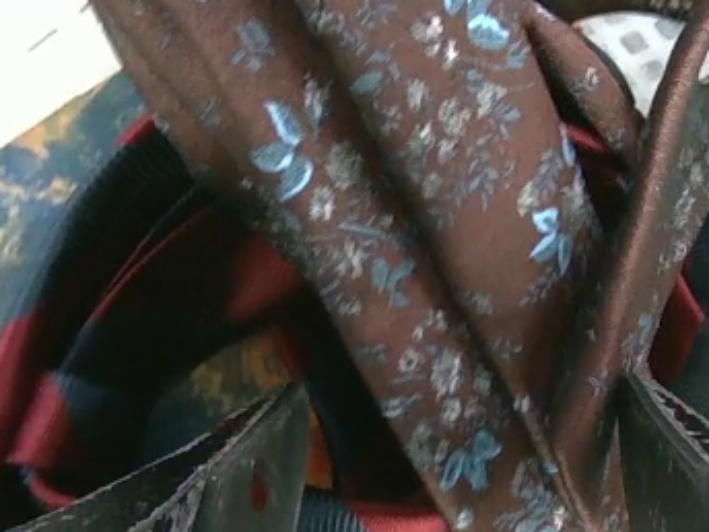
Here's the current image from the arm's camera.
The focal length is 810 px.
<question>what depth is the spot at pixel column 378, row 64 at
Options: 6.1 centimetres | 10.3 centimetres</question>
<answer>10.3 centimetres</answer>
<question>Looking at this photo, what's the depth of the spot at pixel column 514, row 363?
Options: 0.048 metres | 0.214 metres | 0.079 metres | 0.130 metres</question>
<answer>0.130 metres</answer>
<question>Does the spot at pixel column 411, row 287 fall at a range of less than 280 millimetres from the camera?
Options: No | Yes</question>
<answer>Yes</answer>
